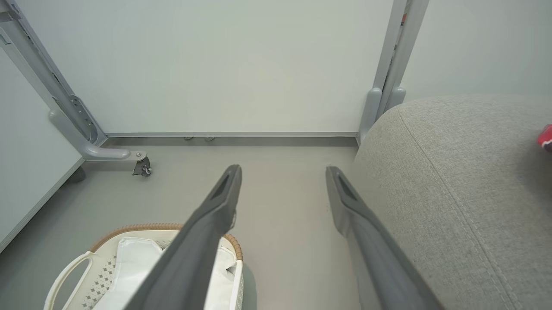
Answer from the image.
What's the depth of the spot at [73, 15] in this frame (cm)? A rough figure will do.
51 cm
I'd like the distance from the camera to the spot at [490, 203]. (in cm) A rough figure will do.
20 cm
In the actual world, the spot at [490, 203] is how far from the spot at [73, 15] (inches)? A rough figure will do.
35 in
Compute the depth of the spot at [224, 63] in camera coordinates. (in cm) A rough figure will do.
58 cm
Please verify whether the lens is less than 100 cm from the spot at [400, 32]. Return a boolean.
true
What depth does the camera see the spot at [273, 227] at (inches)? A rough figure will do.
22 in
